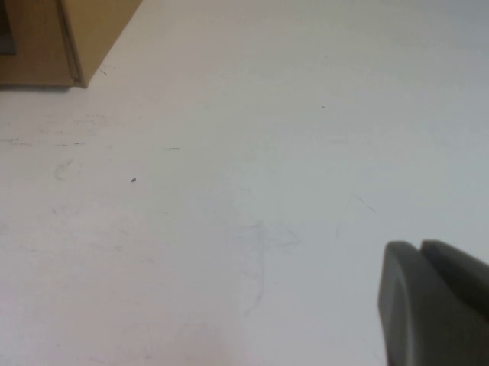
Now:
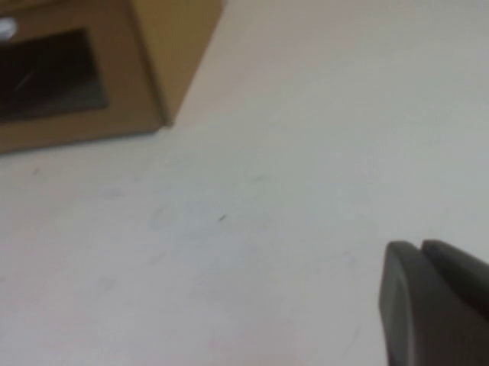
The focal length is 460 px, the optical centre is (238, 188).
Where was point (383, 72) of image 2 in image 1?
[303, 71]
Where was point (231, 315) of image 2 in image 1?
[124, 278]
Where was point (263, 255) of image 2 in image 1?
[166, 223]
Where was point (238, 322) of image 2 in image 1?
[130, 285]
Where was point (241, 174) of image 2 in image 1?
[154, 143]
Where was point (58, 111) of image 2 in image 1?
out of view
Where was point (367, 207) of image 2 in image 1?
[272, 189]
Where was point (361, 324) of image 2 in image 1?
[252, 294]
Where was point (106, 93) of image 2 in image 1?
[17, 38]
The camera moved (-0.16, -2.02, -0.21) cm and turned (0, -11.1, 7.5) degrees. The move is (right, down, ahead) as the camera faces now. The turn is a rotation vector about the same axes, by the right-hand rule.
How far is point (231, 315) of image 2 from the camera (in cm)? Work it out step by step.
Same point in image 1: (124, 278)
Lens distortion: small
With the camera's turn undone = (124, 278) rotated by (0, 11.1, -7.5) degrees = (227, 284)
Shift in y = 284 - 315 = -31 px
Pixels from centre = 284 - 188 = 96 px
Depth = (focal length * move down - pixels from centre * move ahead) / shift = (460 * (-2.02) - 96 * (-0.21)) / (-31) = (-929.2 - (-20.16)) / (-31) = -909.04 / (-31) = 29.3 cm
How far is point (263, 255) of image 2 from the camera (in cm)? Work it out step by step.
Same point in image 1: (166, 223)
Lens distortion: small
With the camera's turn undone = (166, 223) rotated by (0, 11.1, -7.5) degrees = (261, 226)
Shift in y = 226 - 255 = -29 px
Pixels from centre = 226 - 188 = 38 px
Depth = (focal length * move down - pixels from centre * move ahead) / shift = (460 * (-2.02) - 38 * (-0.21)) / (-29) = (-929.2 - (-7.98)) / (-29) = -921.22 / (-29) = 31.8 cm
